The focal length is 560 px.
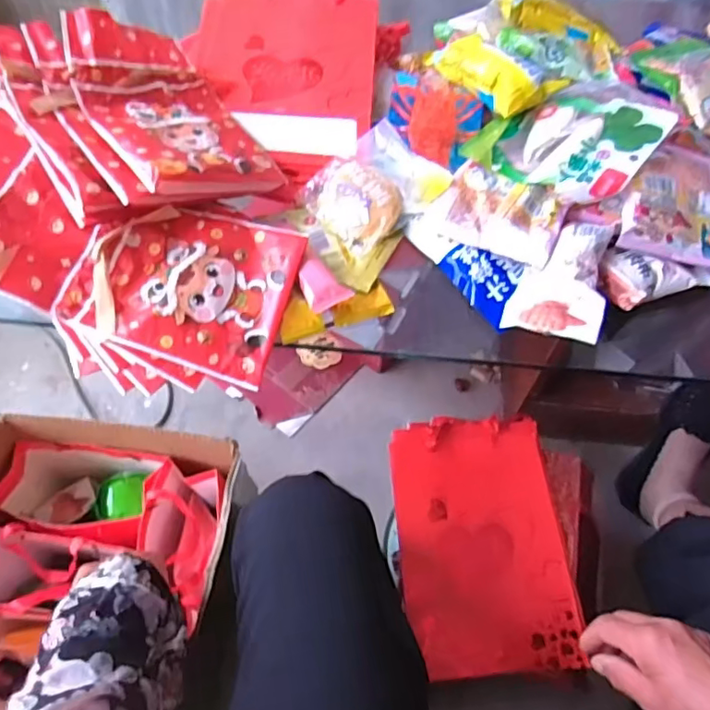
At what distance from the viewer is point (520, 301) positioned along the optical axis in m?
0.49

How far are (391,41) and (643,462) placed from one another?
0.69 metres

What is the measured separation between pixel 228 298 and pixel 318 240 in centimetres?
11.6

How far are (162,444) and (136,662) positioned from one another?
10.32 inches

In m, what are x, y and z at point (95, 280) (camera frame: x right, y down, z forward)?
(-0.216, -0.062, 0.461)

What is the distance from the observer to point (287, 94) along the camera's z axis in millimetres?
603

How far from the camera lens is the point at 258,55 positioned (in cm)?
63.4

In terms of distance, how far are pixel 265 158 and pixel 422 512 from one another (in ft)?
1.42

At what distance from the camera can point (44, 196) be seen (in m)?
0.47

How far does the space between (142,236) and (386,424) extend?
1.870 feet

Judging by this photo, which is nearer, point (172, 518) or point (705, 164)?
point (705, 164)

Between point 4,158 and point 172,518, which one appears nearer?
point 4,158

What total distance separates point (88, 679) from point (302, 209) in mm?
425

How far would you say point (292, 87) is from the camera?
61.0 centimetres

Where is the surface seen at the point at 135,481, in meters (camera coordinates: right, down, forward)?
(-0.270, 0.155, 0.680)

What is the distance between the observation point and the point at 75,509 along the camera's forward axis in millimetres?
705

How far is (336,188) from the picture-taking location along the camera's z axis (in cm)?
54.7

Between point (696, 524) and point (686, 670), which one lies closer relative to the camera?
point (686, 670)

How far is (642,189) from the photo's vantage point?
1.652ft

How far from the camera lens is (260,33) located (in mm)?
649

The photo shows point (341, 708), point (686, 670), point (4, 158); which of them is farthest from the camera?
point (4, 158)

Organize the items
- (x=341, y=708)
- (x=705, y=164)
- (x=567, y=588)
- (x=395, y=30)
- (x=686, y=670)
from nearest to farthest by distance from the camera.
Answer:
(x=341, y=708) < (x=686, y=670) < (x=705, y=164) < (x=567, y=588) < (x=395, y=30)

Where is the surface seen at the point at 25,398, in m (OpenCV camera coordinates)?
(-0.579, 0.076, 0.969)
